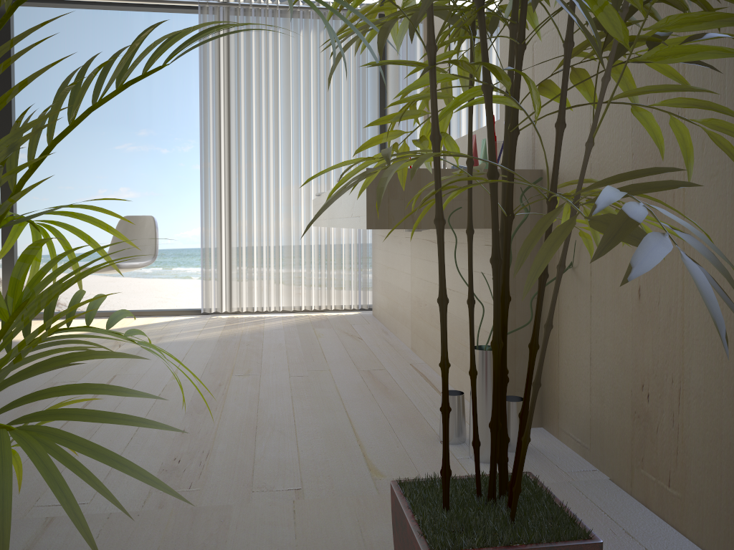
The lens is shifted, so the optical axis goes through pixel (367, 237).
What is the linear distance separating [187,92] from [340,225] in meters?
12.7

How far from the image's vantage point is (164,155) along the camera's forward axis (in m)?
14.1

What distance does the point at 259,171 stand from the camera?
423 cm

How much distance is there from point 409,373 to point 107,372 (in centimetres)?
126

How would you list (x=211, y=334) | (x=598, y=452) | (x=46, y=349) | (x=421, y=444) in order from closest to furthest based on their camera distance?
1. (x=598, y=452)
2. (x=421, y=444)
3. (x=46, y=349)
4. (x=211, y=334)

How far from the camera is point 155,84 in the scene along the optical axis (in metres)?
14.0

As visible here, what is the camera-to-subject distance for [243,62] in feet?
13.8

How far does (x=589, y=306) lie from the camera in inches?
63.7

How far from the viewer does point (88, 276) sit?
13.6m

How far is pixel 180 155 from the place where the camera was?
14.2m

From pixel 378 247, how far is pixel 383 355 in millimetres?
1172

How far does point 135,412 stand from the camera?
2080mm

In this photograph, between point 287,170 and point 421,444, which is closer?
point 421,444

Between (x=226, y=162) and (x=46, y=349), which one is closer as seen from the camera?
(x=46, y=349)

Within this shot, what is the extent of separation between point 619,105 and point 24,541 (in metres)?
1.56

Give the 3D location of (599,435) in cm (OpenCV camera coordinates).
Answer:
(58, 49, 157)

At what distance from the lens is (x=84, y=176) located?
44.5 feet

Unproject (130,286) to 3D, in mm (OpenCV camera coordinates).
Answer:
(-5205, 1096, 13942)

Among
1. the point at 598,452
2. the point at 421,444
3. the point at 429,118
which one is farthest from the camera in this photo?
the point at 421,444

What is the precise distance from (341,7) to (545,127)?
1.09m

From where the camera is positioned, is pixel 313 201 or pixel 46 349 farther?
pixel 313 201

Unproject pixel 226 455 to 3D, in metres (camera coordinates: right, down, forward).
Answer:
(-0.37, 0.58, 1.68)

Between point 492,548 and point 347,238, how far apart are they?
3670 mm
